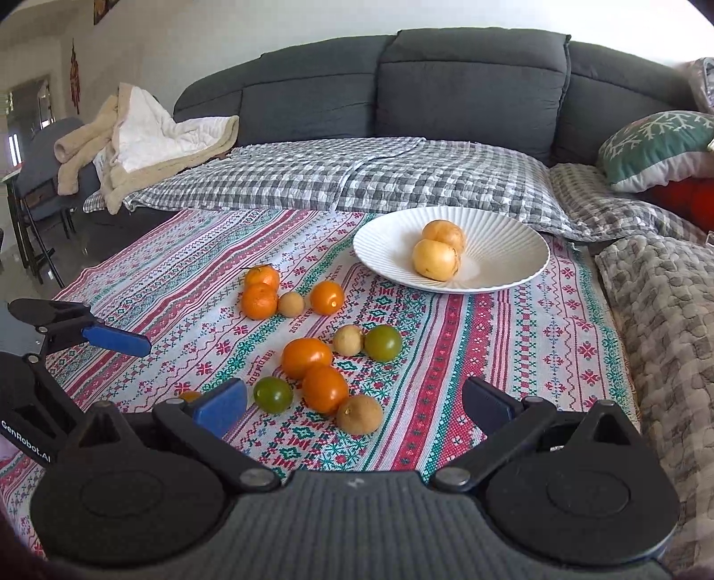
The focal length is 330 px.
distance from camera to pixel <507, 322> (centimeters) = 27.4
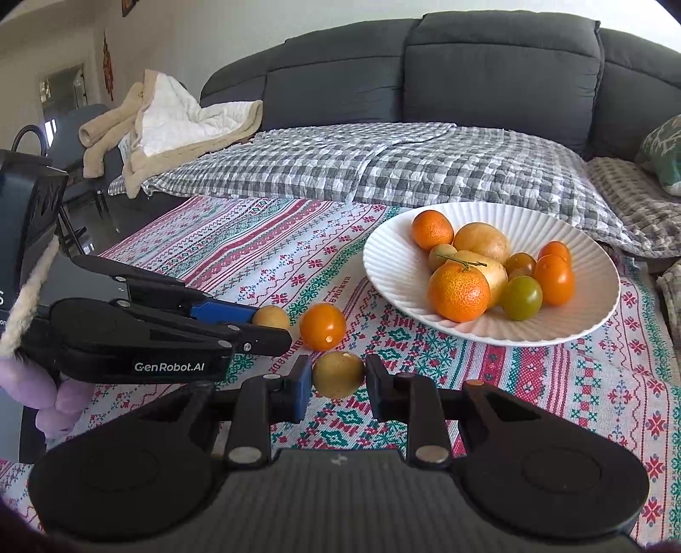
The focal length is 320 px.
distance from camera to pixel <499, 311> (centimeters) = 21.1
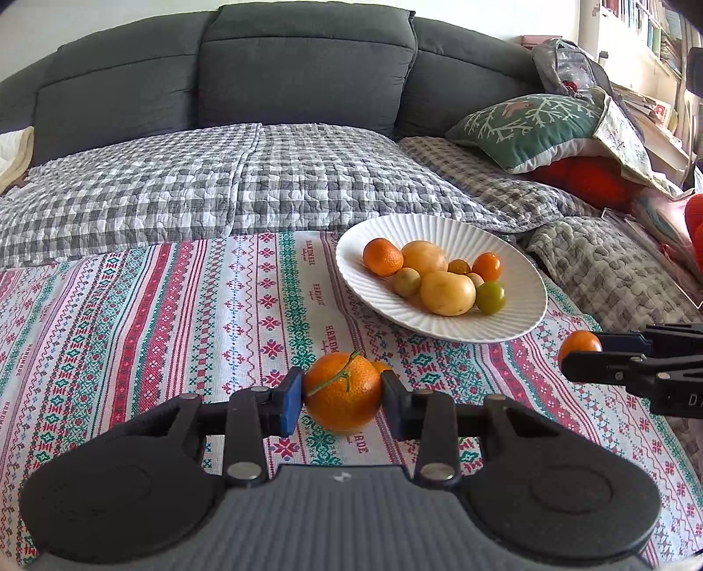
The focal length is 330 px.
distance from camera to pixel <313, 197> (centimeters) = 39.9
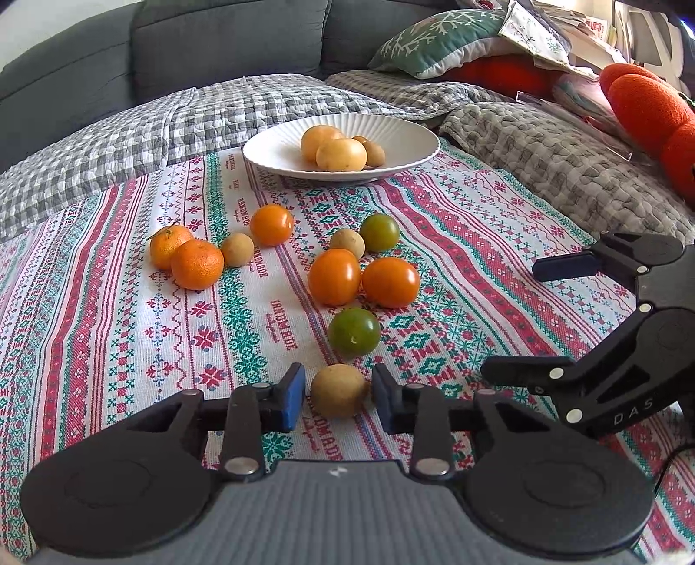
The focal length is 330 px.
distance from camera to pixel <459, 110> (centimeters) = 40.9
